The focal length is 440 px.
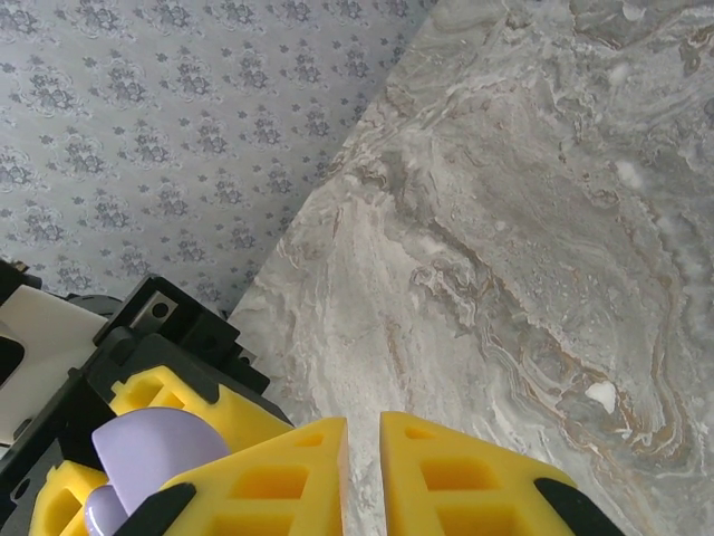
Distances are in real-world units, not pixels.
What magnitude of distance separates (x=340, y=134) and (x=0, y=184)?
1.612ft

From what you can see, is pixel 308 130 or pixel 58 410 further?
pixel 308 130

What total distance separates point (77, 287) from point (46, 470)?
622 millimetres

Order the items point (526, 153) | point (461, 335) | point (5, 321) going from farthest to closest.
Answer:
1. point (526, 153)
2. point (461, 335)
3. point (5, 321)

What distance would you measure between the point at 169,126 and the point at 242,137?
108 millimetres

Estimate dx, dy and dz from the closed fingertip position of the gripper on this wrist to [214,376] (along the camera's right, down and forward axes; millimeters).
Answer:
(-46, -2, 42)

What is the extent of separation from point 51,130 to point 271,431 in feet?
2.024

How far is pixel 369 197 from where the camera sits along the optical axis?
1.952 feet

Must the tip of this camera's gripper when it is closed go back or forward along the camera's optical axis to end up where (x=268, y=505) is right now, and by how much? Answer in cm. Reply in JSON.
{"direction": "back", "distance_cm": 3.5}

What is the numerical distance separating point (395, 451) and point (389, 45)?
0.769 m

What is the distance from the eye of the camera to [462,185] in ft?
1.573

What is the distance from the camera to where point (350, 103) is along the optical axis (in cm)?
73.8

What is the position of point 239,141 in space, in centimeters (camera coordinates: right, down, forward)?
(-18.7, -19.9, 68.0)

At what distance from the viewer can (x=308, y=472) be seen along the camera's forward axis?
67 millimetres

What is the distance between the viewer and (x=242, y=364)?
180mm

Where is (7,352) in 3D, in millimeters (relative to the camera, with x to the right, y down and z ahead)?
(-108, 26, 132)

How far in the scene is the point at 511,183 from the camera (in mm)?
434

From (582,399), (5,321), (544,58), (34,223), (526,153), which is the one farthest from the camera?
(34,223)

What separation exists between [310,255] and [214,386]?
517 mm

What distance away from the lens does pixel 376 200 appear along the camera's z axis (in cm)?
58.1

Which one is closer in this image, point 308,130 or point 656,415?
point 656,415

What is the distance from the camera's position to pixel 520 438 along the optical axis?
1.091ft

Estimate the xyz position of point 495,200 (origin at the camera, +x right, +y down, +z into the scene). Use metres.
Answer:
(0.139, -0.069, 0.439)

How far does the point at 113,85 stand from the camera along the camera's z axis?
572 mm

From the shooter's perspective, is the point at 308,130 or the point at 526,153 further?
the point at 308,130

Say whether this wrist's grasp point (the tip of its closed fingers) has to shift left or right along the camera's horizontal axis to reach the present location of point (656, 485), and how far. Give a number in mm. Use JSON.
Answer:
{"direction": "right", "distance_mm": 182}

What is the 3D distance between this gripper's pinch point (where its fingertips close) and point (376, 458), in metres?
0.359
